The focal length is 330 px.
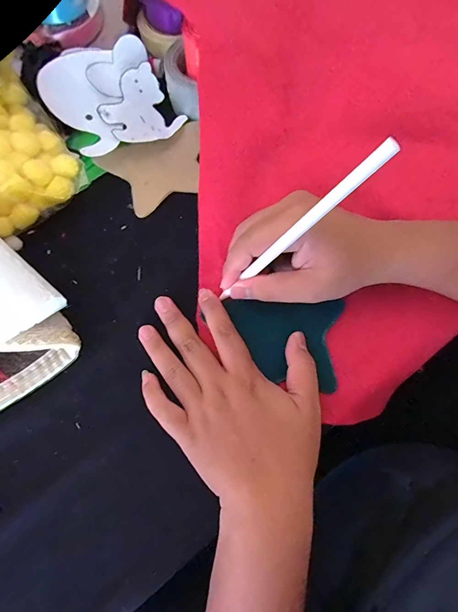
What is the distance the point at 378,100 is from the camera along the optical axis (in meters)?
0.33

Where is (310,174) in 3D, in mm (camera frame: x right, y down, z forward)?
(78, -125, 312)

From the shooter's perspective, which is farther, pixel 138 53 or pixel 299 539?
pixel 138 53

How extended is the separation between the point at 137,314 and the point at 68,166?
0.482ft

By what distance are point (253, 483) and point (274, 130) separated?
0.29 m

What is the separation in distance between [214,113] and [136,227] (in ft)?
0.39

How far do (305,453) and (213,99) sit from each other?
0.29 m

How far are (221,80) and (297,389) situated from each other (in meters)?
0.27

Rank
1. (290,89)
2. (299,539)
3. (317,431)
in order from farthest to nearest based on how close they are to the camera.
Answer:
(290,89)
(317,431)
(299,539)

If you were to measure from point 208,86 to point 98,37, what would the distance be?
186mm

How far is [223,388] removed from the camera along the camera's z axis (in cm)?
24.5

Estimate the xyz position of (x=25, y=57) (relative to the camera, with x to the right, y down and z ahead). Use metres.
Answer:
(-0.201, -0.245, 0.323)

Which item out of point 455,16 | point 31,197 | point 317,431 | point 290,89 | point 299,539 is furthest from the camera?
point 455,16

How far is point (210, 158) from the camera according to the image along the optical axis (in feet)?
0.93

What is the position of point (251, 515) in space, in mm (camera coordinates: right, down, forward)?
(14, 130, 202)

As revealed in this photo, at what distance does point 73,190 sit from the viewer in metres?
0.29

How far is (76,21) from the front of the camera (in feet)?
1.08

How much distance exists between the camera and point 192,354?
261 millimetres

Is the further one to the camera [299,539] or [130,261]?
[130,261]

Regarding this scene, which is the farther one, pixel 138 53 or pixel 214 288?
pixel 138 53

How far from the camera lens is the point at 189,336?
0.27 metres

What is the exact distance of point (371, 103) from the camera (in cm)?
32.6

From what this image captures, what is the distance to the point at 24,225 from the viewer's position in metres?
0.30
